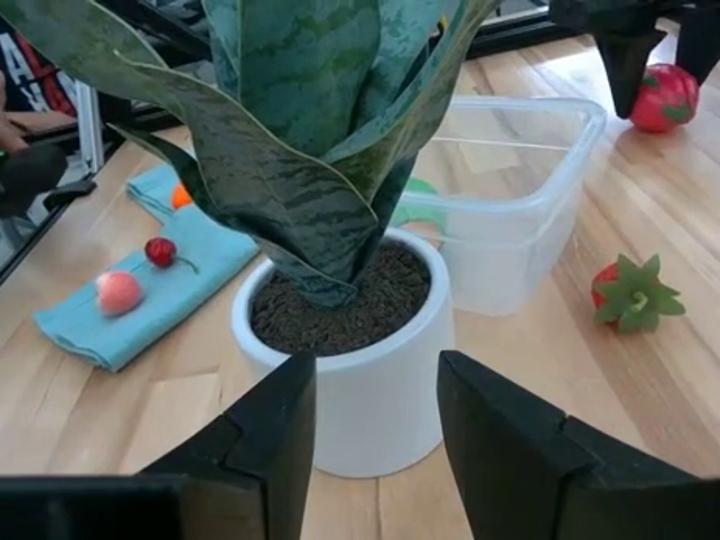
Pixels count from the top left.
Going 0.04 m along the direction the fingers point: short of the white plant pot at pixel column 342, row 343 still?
yes
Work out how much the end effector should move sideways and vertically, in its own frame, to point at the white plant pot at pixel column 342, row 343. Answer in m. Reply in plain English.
You'd move 0.008 m to the left and 0.039 m down.
